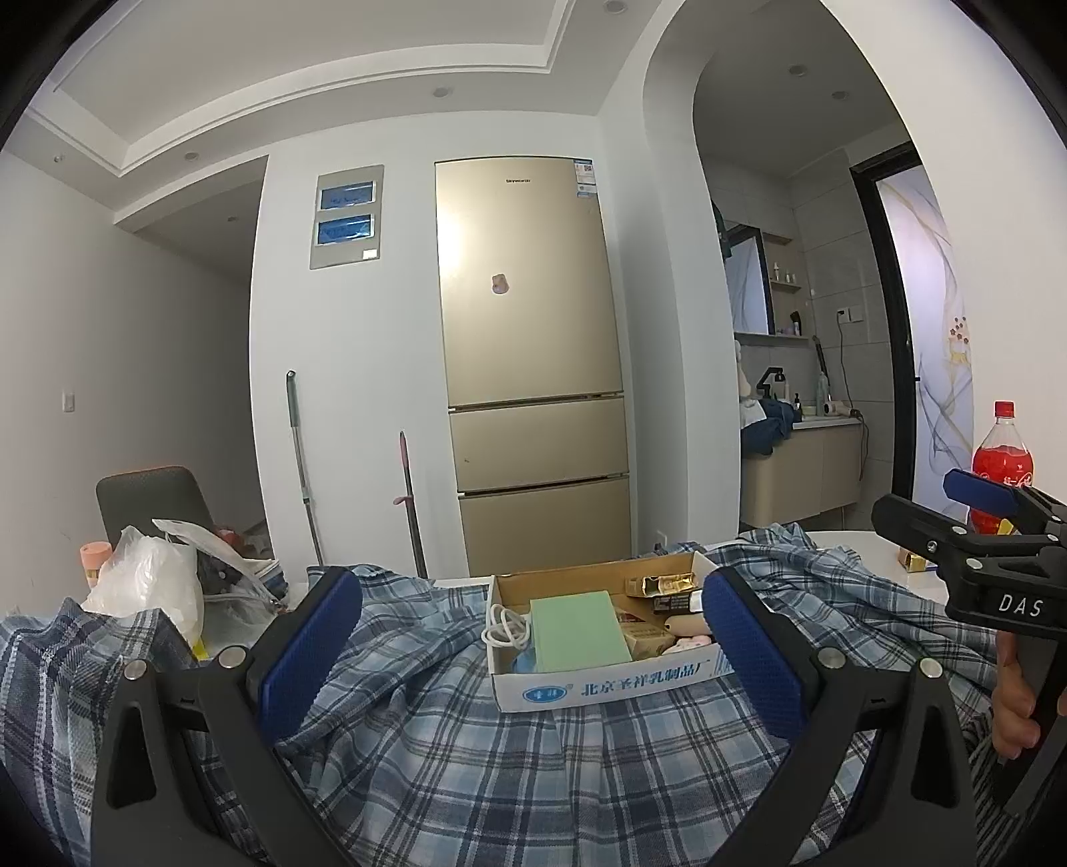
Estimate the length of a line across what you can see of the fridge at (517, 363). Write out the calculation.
Physical size ≈ 51.1 cm
Edges: (446, 370), (618, 355)
Apparent size = √((618 - 446)² + (370 - 355)²) = 173 px
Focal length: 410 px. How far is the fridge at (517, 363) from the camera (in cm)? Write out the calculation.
Distance = focal length × physical size / apparent size = 410 × 51.1 / 173 = 121.1 cm
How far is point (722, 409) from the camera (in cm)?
135.6
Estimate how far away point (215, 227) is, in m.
1.908
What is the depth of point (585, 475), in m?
1.224
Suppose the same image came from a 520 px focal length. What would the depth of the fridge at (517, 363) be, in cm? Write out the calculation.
Distance = focal length × physical size / apparent size = 520 × 51.1 / 173 = 153.6 cm
